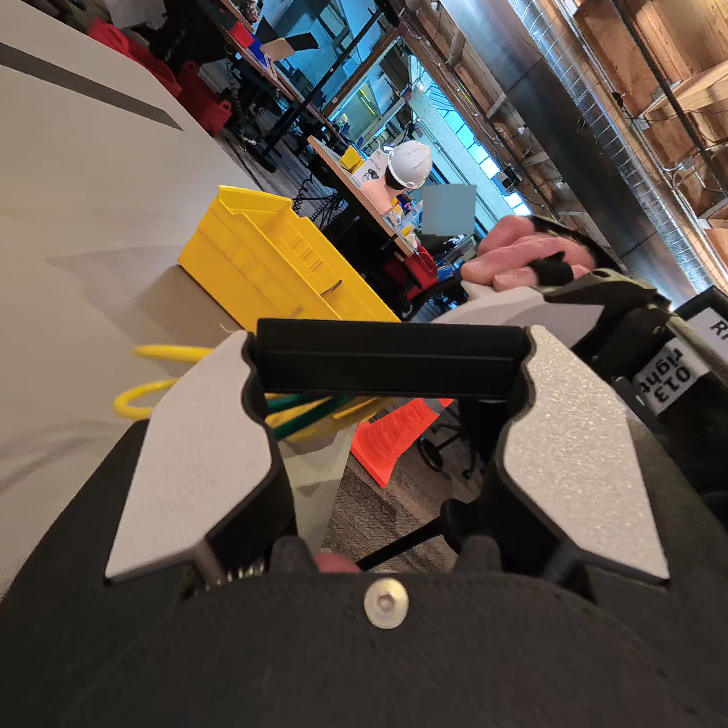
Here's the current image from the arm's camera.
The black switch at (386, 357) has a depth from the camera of 11.1 centimeters.
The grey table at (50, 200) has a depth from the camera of 34.3 centimeters.
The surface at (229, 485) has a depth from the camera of 7.2 centimeters.
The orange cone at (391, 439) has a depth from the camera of 172.1 centimeters.
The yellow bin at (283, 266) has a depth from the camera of 38.8 centimeters.
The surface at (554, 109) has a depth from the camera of 356.7 centimeters.
